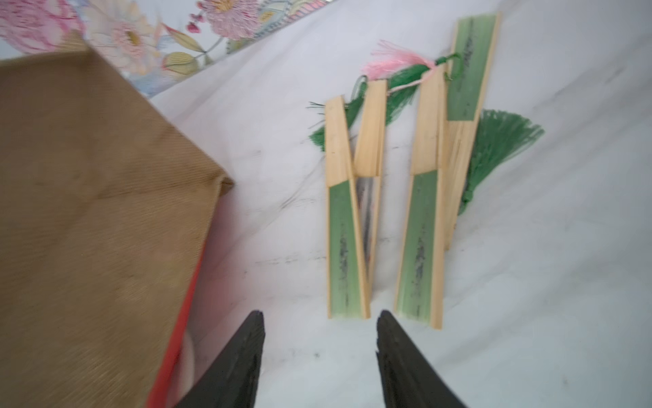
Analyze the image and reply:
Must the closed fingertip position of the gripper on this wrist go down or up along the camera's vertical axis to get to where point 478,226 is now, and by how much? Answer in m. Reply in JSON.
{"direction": "up", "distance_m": 0.028}

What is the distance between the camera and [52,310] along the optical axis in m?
0.128

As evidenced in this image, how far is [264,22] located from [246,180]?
0.264 metres

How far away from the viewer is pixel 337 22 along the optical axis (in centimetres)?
31.2

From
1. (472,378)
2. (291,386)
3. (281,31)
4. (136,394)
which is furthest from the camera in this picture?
(281,31)

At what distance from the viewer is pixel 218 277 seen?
25.6 centimetres

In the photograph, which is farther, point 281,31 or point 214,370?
point 281,31

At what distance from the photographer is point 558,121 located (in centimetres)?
18.1

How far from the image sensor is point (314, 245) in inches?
8.87

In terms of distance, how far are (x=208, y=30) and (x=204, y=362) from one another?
1.481ft

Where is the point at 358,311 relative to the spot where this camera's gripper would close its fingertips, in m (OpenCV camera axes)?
(0.027, 0.025, 0.066)

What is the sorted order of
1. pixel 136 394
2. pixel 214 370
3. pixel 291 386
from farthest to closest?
pixel 291 386
pixel 136 394
pixel 214 370

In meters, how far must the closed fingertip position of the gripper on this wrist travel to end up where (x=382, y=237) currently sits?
0.124

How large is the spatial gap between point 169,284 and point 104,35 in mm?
450

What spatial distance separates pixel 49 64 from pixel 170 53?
307mm

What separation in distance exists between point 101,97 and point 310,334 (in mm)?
255

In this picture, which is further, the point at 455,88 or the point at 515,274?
the point at 455,88

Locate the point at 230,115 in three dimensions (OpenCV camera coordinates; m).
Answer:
(-0.131, -0.111, 0.337)

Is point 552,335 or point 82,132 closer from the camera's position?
point 552,335

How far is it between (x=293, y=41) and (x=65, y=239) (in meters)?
0.327

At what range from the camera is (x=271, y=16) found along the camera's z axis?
0.369 meters

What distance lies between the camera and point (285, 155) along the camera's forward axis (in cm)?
27.5

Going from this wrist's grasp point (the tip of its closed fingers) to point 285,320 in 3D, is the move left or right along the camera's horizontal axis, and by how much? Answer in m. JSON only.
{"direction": "left", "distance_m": 0.032}

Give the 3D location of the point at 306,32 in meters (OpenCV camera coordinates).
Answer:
(-0.018, -0.221, 0.330)

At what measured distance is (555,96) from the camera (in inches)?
7.35

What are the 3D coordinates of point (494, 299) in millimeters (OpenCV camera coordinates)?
(126, 69, 163)

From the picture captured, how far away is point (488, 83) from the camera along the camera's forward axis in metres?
0.210
